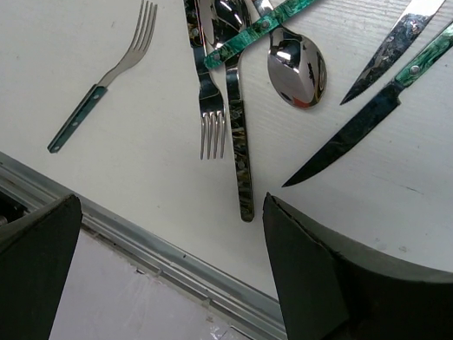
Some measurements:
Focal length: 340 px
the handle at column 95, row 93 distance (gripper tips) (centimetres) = 24.5
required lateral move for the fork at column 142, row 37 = left
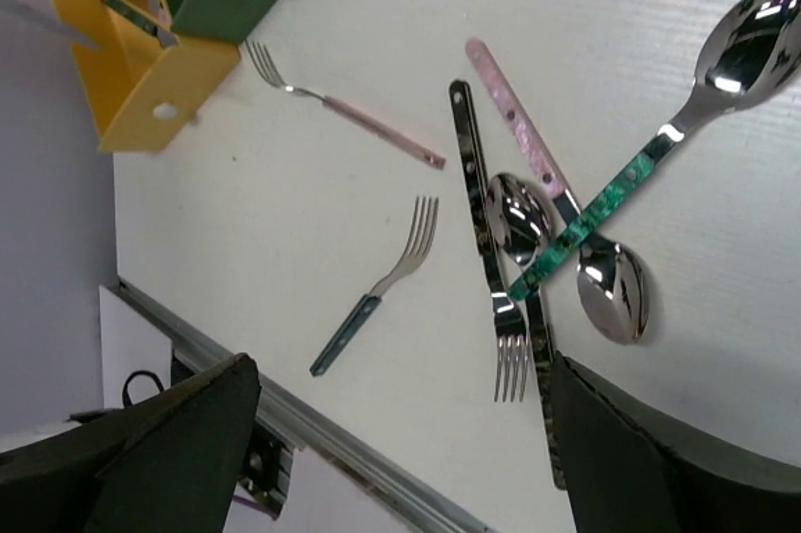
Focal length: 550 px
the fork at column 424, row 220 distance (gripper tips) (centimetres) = 25.9
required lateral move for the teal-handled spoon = right
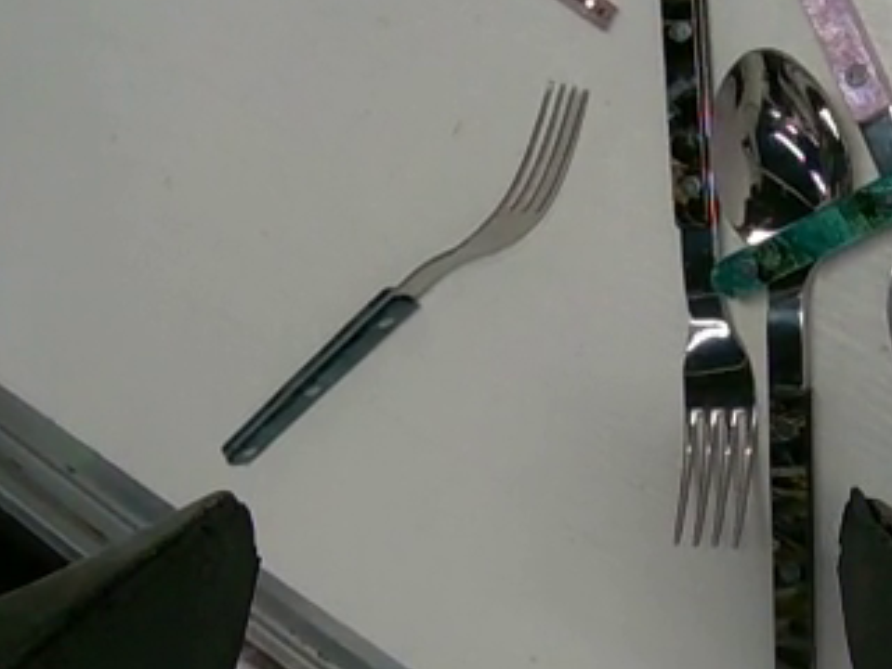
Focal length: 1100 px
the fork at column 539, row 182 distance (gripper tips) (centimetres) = 23.4
